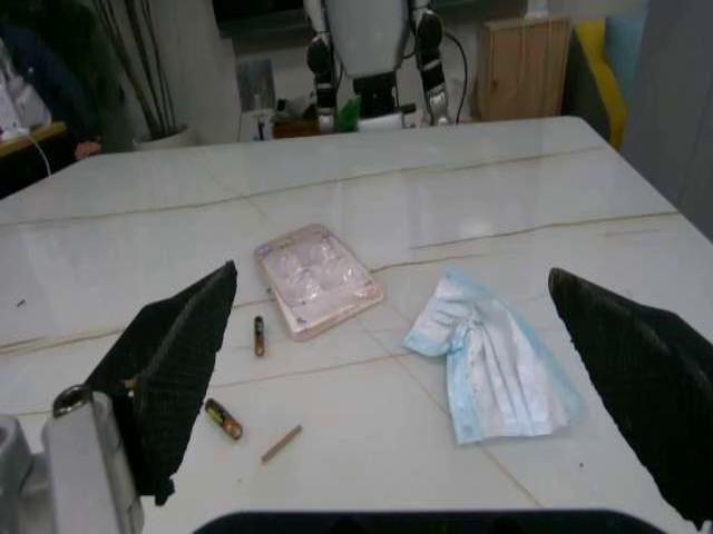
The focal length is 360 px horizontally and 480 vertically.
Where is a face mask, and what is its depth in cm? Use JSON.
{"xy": [508, 388], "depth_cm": 28.9}
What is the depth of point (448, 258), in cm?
43.7
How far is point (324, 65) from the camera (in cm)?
96.3
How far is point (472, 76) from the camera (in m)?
2.29
